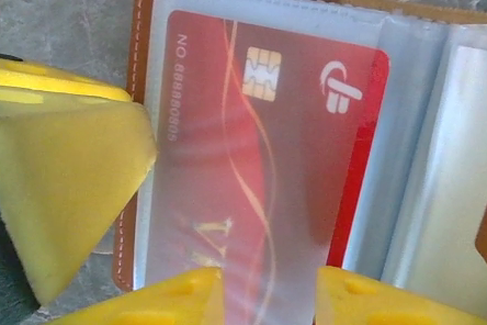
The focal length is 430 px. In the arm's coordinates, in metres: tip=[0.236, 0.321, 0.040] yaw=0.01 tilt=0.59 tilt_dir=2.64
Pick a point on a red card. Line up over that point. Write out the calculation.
Red card: at (255, 175)
Going straight down, the gripper lands at: (288, 270)
Offset right in the picture ≈ -0.009 m
Offset up in the picture ≈ 0.022 m
Picture right, in the arm's axes = (cos(yaw), sin(yaw)) = (cos(0.01), sin(0.01)) = (1.000, 0.010)
Picture up, in the arm's axes = (-sin(yaw), cos(yaw)) = (-0.010, 1.000)
Move = offset right × picture right + offset up × picture up = -0.009 × (1.000, 0.010) + 0.022 × (-0.010, 1.000) = (-0.009, 0.022) m
Goal = tip + move = (0.236, 0.321) + (-0.009, 0.022) = (0.227, 0.343) m
Distance to move = √((-0.009)² + 0.022²) = 0.024 m
Already lined up (within 0.02 m)? 0.024 ≥ 0.02, so no
